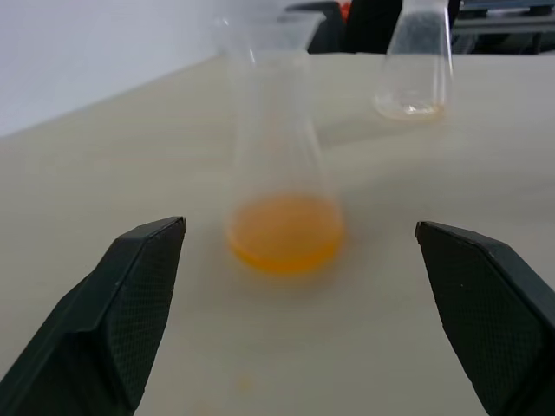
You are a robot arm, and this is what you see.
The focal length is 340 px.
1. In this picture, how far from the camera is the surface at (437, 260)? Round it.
About 4 in
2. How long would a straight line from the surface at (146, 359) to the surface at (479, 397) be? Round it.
About 3 in
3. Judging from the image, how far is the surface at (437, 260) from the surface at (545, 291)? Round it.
About 1 in
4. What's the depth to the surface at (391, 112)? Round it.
About 16 in
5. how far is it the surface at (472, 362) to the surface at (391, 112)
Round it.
About 15 in
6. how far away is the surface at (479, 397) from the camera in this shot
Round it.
About 3 in
